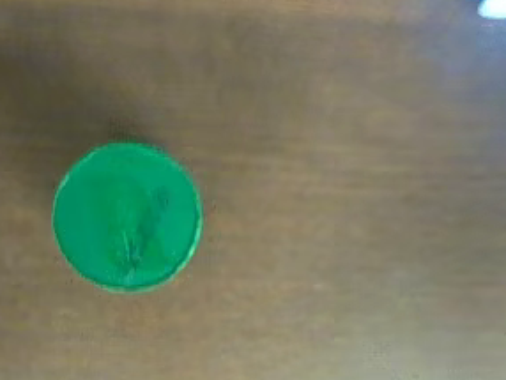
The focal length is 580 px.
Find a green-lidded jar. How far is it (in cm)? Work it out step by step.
Location: (128, 200)
Edge pixels: (53, 217), (202, 217)
Size in the image = 202 − 53 = 149 px
Actual size ≈ 6.6 cm
Distance = focal length × actual size / size in the image = 580 × 6.6 / 149 = 25.7 cm
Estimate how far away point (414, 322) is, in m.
0.357
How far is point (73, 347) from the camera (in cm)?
34.4
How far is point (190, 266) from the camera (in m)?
0.344
